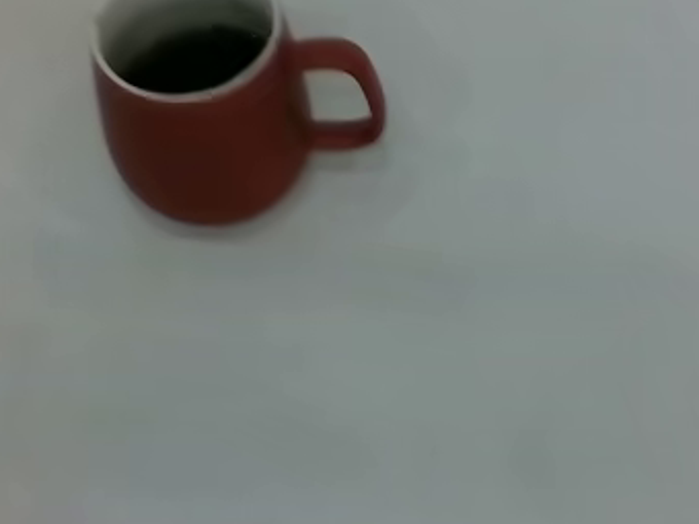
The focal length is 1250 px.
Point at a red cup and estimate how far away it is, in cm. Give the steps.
Location: (200, 126)
Endpoints: (110, 150), (292, 35)
Span in the image = sqrt((292 - 110)^2 + (150 - 35)^2) = 215 px
Physical span ≈ 9.3 cm
Depth = focal length * physical span / span in the image = 1250 * 9.3 / 215 = 54.1 cm
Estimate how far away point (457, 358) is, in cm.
53.5
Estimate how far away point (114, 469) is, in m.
0.514
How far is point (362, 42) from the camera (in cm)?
62.6
